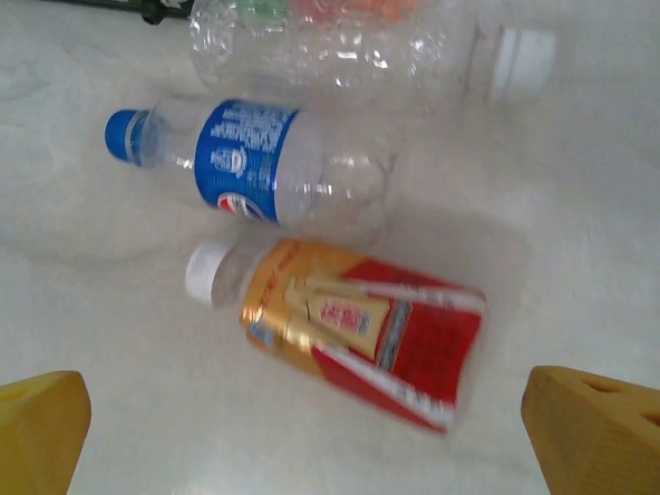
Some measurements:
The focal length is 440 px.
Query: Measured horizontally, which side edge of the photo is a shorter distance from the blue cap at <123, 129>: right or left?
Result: Left
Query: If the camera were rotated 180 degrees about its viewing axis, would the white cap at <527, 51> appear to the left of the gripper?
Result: Yes
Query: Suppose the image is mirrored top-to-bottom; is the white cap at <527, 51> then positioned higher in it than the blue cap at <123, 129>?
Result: No
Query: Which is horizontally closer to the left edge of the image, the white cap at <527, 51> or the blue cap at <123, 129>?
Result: The blue cap
